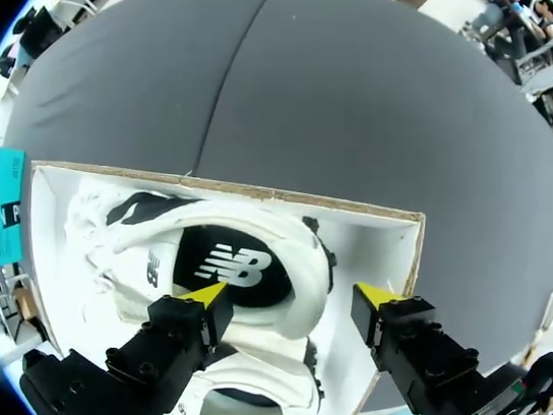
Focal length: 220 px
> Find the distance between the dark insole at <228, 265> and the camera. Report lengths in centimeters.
~15.8 cm.
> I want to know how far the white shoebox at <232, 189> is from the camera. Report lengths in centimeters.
~10.3 cm.
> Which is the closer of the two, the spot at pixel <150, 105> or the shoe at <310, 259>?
The shoe at <310, 259>.
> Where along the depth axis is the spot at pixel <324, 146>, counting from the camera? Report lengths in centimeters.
~20.0 cm.
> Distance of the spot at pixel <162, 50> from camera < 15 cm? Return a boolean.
False
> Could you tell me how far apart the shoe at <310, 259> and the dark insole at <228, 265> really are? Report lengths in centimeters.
~7.7 cm.
